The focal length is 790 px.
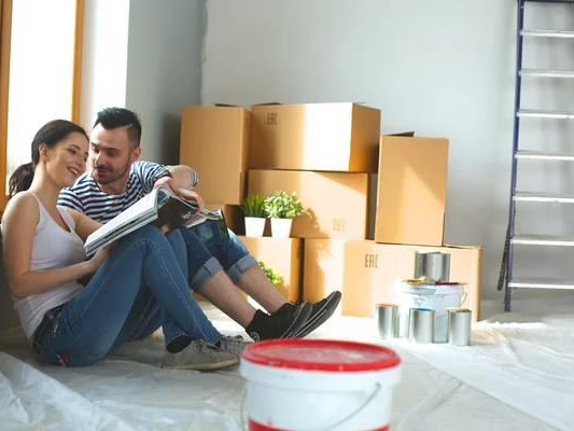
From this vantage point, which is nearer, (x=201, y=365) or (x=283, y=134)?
(x=201, y=365)

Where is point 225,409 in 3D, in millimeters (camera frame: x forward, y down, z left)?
(1830, 452, 143)

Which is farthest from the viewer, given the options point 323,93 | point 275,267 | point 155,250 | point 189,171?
point 323,93

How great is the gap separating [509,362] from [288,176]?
1651mm

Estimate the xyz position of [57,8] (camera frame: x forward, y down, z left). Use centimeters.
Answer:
(312, -83, 91)

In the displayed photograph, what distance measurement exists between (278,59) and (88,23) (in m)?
1.42

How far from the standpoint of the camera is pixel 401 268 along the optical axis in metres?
3.65

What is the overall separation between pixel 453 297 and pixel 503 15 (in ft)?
6.50

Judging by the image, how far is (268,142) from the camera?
3.98 metres

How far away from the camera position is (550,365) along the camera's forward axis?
2.56 metres

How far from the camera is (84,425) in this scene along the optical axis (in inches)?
65.7

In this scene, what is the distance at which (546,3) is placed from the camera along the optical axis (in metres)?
4.37

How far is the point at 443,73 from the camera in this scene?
436 cm

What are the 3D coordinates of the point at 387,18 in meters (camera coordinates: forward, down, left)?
(4.40, -1.10, -0.56)

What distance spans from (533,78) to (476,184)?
0.66m

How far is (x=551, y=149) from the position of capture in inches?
171

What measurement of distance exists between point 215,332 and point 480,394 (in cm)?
75

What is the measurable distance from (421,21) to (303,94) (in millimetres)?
768

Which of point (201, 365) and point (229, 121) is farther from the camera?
point (229, 121)

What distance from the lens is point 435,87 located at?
437 centimetres

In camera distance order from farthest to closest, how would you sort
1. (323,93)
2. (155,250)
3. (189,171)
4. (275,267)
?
(323,93) → (275,267) → (189,171) → (155,250)

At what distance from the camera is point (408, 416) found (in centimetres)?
185

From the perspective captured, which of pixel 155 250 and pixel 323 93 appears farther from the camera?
pixel 323 93
